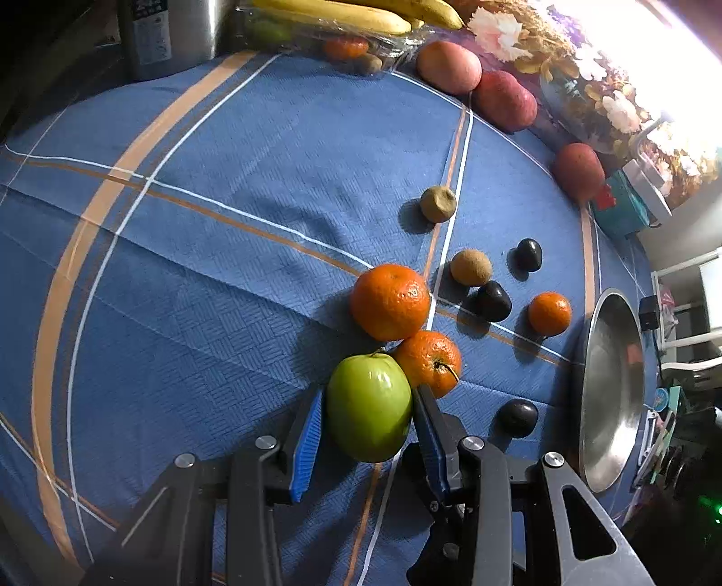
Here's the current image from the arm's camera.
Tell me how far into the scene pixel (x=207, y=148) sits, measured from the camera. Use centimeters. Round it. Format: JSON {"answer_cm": 14}
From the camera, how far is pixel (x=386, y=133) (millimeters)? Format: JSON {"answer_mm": 183}
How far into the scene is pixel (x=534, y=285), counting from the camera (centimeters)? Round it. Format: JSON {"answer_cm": 21}
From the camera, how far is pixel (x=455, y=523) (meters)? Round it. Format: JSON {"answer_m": 0.08}
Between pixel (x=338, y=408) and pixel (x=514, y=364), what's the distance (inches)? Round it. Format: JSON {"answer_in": 6}
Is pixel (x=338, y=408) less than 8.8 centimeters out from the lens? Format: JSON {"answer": false}
